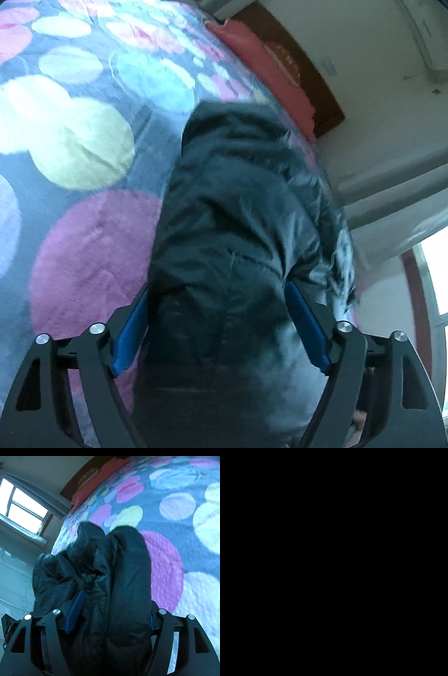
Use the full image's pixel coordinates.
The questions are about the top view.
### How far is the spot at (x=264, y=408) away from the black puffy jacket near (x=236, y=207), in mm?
I get 101 mm.

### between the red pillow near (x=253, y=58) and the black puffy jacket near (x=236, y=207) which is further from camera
I'd go with the red pillow.

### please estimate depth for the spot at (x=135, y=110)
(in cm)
Maybe 18.5 cm.

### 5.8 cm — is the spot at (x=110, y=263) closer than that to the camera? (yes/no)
no

